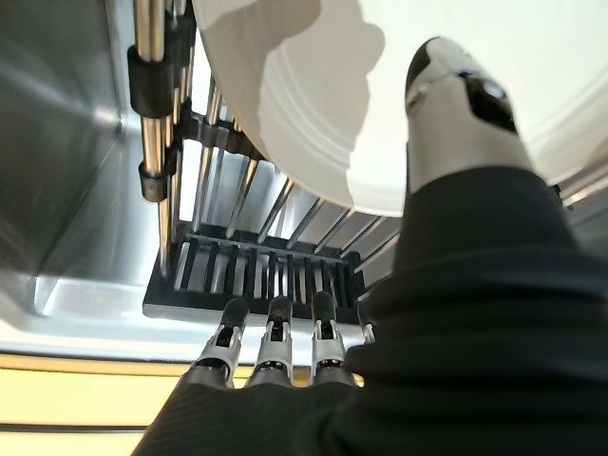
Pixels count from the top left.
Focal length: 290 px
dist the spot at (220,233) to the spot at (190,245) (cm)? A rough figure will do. They're about 3cm apart.
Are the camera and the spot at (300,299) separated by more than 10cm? Yes
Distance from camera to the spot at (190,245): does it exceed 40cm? No
